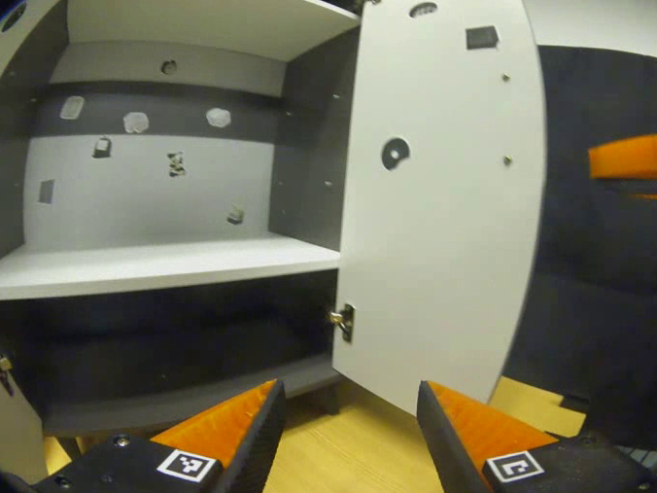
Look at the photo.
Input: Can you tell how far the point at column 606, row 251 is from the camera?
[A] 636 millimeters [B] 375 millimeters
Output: [A] 636 millimeters
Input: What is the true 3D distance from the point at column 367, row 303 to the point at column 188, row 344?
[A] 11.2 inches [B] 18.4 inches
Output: [A] 11.2 inches
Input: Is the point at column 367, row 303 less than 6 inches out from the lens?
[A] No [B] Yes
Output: [A] No
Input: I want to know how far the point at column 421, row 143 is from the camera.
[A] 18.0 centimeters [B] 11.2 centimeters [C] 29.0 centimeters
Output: [C] 29.0 centimeters
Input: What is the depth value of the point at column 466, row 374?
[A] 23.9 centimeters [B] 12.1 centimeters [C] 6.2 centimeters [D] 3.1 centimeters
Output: [A] 23.9 centimeters
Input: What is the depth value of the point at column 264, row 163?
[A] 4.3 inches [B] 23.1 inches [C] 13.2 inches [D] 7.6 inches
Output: [B] 23.1 inches
